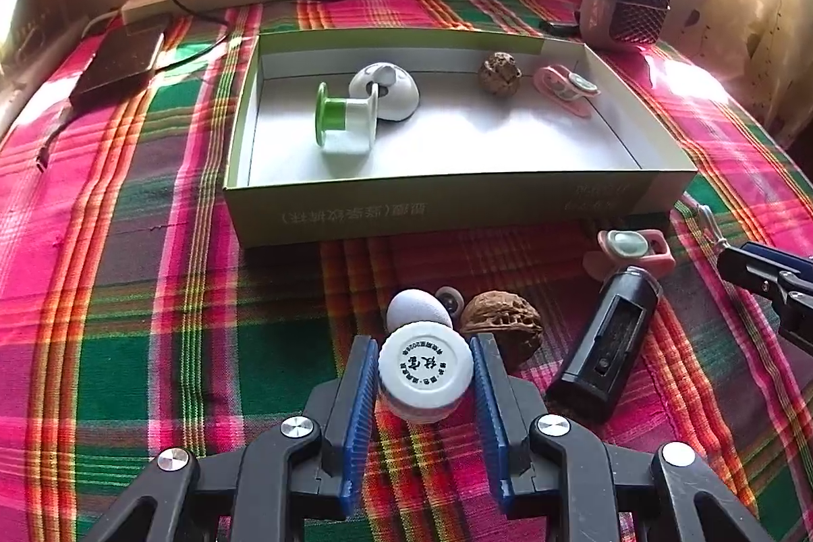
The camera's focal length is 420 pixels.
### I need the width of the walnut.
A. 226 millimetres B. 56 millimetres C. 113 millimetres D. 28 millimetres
D. 28 millimetres

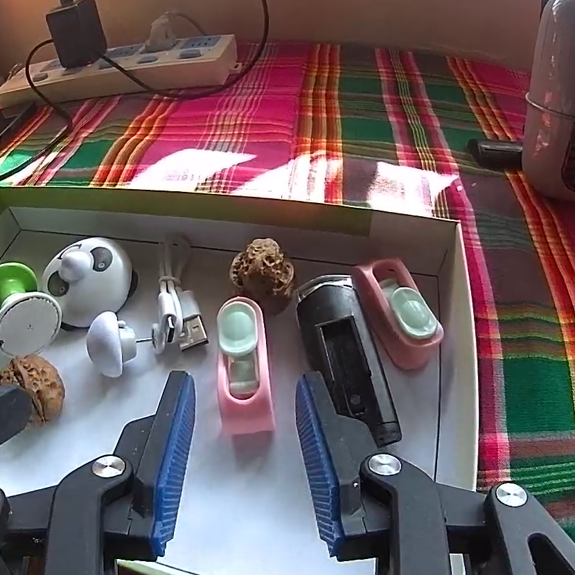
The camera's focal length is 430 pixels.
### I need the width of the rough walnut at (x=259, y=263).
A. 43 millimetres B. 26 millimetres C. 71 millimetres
B. 26 millimetres

